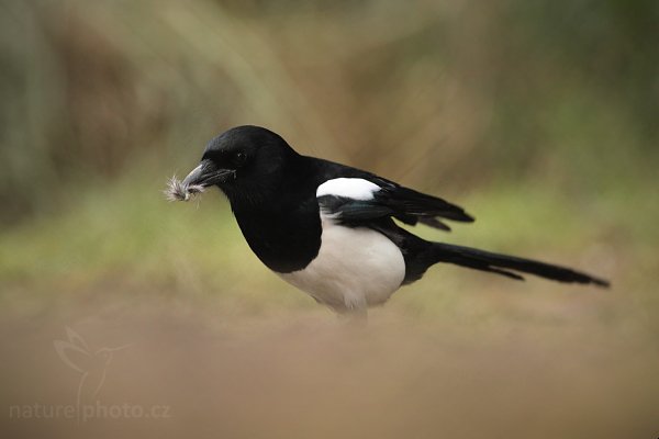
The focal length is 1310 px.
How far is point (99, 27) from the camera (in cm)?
160.8
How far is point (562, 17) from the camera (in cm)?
160.0
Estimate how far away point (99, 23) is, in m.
1.599
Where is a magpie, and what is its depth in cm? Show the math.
Position in the image: (337, 221)
Edge pixels: (172, 181), (607, 283)
Span in pixels = √((607 - 172)² + (283 - 181)²) = 447 px
Real span ≈ 42.0 cm
Depth = focal length · real span / span in pixels = 1310 · 42.0 / 447 = 123.1 cm
